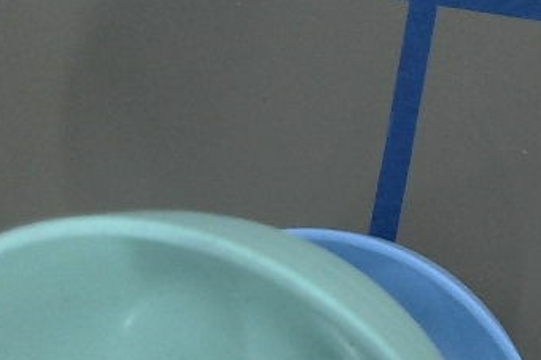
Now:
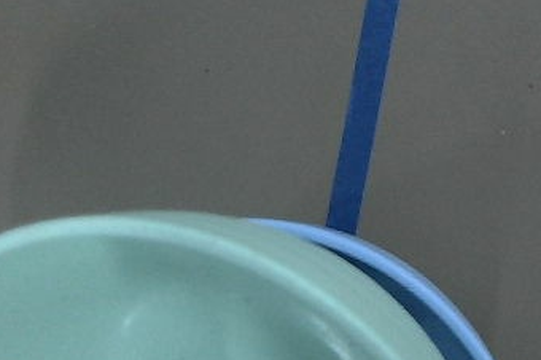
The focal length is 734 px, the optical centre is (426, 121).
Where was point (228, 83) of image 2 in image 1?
[283, 111]
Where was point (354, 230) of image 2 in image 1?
[393, 237]
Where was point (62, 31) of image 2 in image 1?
[139, 66]
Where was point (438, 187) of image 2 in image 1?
[468, 200]
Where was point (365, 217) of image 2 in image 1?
[403, 226]
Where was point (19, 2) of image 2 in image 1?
[102, 41]
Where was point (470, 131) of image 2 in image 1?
[495, 151]
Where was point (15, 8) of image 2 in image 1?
[98, 47]
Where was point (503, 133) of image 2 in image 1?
[525, 153]
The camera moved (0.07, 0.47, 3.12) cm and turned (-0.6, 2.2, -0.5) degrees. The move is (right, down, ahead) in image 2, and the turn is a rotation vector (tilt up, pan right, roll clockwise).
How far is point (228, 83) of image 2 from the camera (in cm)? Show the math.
Same point in image 1: (283, 111)
Lens distortion: small
With the camera's turn undone = (283, 111) rotated by (0.6, -2.2, 0.5) degrees = (254, 102)
Parallax in x = 254 - 228 = 26 px
Pixels from centre = 254 - 426 = -172 px
Depth = (focal length × move right - pixels from centre × move ahead) / parallax = (734 × 0.07 - (-172) × 3.12) / 26 = (51.38 - (-536.64)) / 26 = 588.02 / 26 = 22.6 cm
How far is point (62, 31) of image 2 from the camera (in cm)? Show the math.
Same point in image 1: (139, 66)
Lens distortion: small
With the camera's turn undone = (139, 66) rotated by (0.6, -2.2, 0.5) degrees = (106, 55)
Parallax in x = 106 - 62 = 44 px
Pixels from centre = 106 - 426 = -320 px
Depth = (focal length × move right - pixels from centre × move ahead) / parallax = (734 × 0.07 - (-320) × 3.12) / 44 = (51.38 - (-998.4)) / 44 = 1049.78 / 44 = 23.9 cm
